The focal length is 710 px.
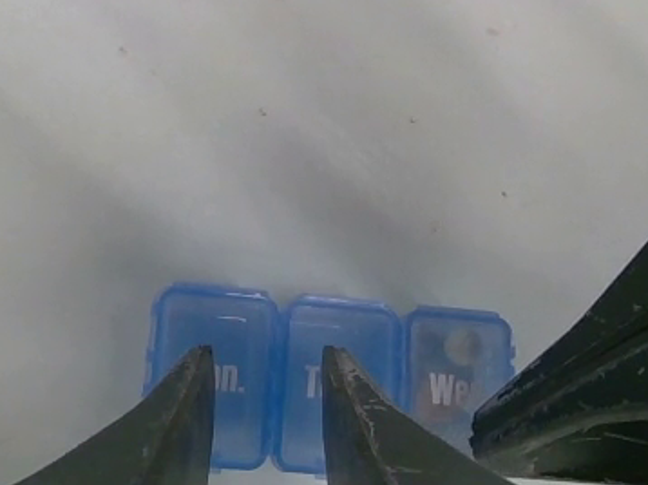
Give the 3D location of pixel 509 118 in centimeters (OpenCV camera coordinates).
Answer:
(5.3, -3.6, 20.8)

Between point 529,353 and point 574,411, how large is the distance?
7.0 cm

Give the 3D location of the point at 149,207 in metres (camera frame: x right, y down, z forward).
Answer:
(-0.045, -0.009, 0.177)

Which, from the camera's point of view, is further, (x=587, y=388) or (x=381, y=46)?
(x=381, y=46)

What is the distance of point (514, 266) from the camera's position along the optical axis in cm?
19.9

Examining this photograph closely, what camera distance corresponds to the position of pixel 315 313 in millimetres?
160

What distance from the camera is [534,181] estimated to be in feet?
0.676

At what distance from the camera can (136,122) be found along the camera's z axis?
181mm

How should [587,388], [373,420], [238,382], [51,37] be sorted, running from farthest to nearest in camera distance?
[51,37]
[238,382]
[587,388]
[373,420]

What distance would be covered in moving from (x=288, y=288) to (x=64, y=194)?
61 millimetres

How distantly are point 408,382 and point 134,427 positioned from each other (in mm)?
82

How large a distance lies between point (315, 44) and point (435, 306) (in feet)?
0.261

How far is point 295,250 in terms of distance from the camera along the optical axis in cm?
18.5

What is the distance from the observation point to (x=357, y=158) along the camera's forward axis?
19.4 cm

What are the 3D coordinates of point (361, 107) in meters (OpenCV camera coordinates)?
(0.010, -0.037, 0.198)

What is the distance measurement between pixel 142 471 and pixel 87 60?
0.432ft

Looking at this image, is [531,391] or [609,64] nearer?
[531,391]

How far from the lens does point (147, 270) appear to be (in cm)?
17.4

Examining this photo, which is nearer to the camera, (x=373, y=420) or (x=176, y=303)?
(x=373, y=420)

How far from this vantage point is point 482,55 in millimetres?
211

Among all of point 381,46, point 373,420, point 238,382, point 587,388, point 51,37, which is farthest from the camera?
point 381,46

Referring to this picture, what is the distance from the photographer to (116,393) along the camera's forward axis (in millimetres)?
166

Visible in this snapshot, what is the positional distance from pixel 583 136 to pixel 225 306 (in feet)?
0.401
